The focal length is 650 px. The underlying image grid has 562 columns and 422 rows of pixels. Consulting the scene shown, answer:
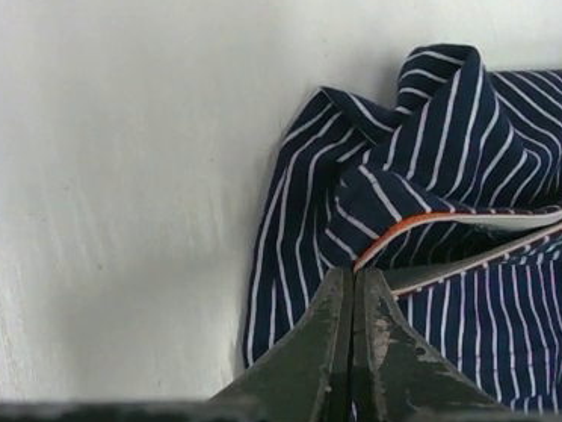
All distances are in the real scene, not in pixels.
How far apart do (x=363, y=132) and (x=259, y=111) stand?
31 mm

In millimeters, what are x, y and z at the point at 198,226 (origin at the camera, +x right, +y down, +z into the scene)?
(-22, 4, 184)

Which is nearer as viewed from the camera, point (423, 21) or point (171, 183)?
point (171, 183)

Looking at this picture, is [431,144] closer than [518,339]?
Yes

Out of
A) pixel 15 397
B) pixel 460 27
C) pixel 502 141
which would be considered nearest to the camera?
pixel 15 397

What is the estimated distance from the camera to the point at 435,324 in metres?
0.20

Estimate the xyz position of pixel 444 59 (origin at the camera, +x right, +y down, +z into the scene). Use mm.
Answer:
(49, -45, 190)

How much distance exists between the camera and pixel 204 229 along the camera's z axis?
0.606ft

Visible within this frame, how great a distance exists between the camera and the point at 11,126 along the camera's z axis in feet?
0.56

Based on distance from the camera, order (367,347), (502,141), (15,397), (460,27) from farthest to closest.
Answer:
(460,27)
(502,141)
(15,397)
(367,347)

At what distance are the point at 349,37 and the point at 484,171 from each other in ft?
0.19

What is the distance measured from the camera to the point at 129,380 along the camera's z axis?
0.18m

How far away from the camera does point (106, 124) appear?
6.95 inches

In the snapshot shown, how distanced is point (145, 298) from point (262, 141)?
5.4cm

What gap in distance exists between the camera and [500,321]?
20.8cm

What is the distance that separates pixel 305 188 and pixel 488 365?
0.09m

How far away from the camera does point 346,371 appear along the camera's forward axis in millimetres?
91

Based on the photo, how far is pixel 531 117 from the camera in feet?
0.69

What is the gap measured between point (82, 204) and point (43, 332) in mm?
33

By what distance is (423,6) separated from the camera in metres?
0.21

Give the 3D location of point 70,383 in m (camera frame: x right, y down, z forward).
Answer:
(-0.052, 0.043, 0.173)

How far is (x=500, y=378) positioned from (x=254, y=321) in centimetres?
8.6
